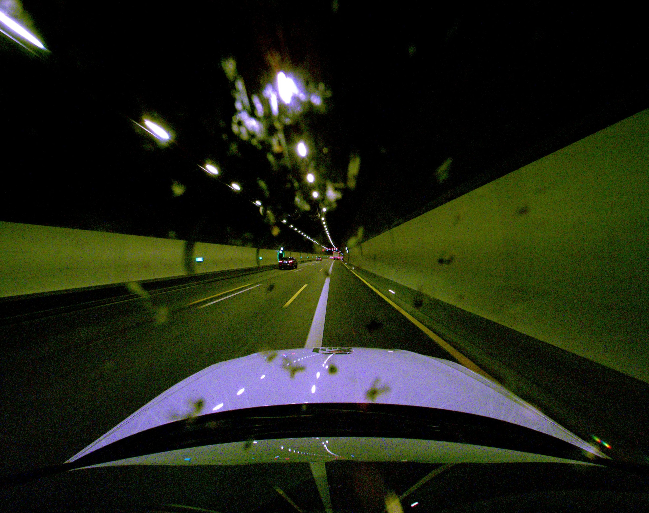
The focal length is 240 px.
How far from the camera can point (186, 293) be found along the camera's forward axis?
11.6 metres

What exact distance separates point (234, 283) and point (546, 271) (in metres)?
15.3

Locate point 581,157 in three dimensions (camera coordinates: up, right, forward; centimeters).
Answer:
(136, 358, 344)

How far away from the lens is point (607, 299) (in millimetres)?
3202

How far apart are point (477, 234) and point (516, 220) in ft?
4.31

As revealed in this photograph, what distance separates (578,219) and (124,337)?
856cm

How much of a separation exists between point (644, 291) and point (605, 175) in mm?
1501

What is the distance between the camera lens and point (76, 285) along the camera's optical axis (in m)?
12.3

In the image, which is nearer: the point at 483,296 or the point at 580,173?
the point at 580,173

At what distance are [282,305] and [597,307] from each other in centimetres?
708

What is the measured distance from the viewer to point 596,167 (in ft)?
10.8

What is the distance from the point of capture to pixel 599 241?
11.1ft

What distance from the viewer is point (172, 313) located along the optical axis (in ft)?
24.3

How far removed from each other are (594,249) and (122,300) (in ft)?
41.1

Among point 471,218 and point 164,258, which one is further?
point 164,258

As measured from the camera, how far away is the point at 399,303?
7.59 metres

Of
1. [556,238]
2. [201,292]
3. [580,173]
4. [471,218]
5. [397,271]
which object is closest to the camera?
[580,173]

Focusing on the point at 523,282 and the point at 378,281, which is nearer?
the point at 523,282

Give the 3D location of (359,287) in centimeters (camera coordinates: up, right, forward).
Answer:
(-157, 149, 1179)

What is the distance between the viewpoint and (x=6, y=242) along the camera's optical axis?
966 cm

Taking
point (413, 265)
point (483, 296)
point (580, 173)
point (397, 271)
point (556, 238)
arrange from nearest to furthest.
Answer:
point (580, 173) → point (556, 238) → point (483, 296) → point (413, 265) → point (397, 271)

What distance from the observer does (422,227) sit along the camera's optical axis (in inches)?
381

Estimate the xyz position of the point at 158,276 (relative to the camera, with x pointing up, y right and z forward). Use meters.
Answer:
(-1.60, -12.59, 17.96)
